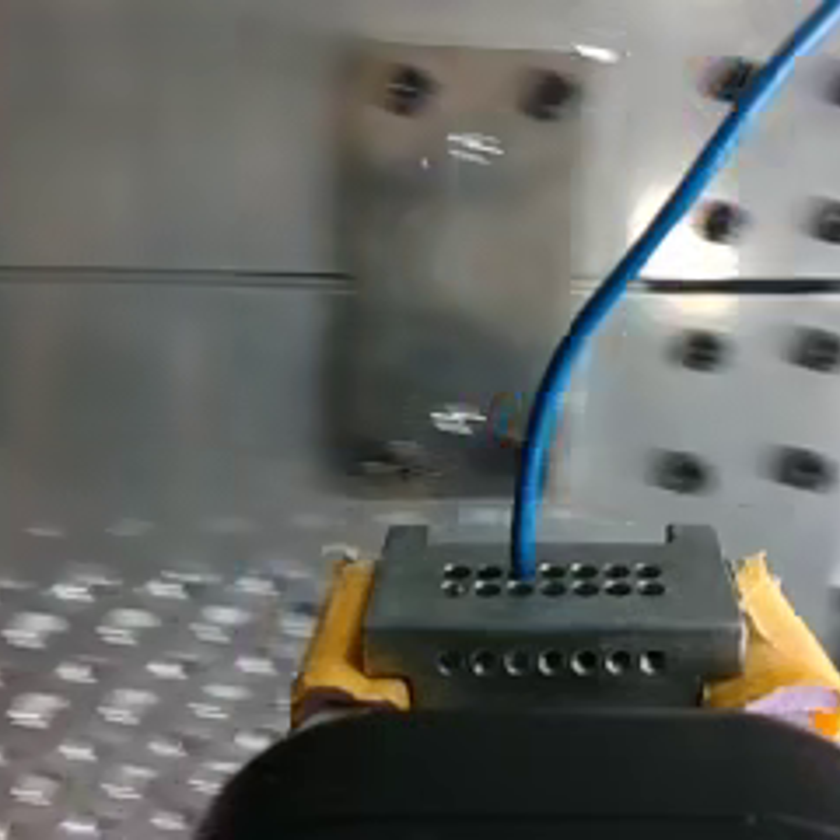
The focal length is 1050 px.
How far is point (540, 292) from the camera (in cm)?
23.3
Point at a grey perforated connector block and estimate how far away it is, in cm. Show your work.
Location: (607, 635)
Edges: (369, 616), (740, 616)
Size in pixels = 740 - 369 = 371 px
Actual size ~ 4.1 cm
Distance from the camera = focal length * actual size / size in pixels = 1050 * 4.1 / 371 = 11.6 cm
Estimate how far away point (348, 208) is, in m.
0.23
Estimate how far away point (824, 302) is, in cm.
24.8
